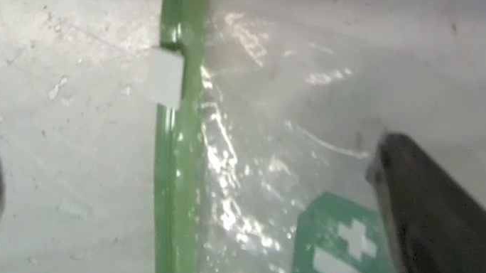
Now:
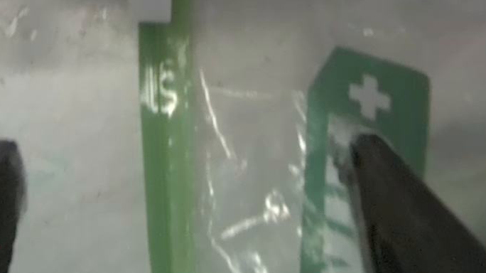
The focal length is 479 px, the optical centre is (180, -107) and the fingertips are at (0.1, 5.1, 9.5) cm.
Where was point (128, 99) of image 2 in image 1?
[144, 165]
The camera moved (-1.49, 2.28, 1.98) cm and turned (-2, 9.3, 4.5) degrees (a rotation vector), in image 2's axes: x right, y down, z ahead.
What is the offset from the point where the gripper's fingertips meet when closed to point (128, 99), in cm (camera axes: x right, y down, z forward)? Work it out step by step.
Same point in image 1: (144, 165)
Lens distortion: small, but non-square pixels can throw off triangulation
Estimated depth ≈ 12.4 cm
Right of the camera ≈ -1.4 cm
Down from the camera ≈ 5.0 cm
From the fingertips = (right, down, depth) - fingertips = (-1.4, 5.0, 12.4) - (0.1, 5.1, 9.5) = (-1.5, -0.1, 2.9) cm
Between the fingers? no
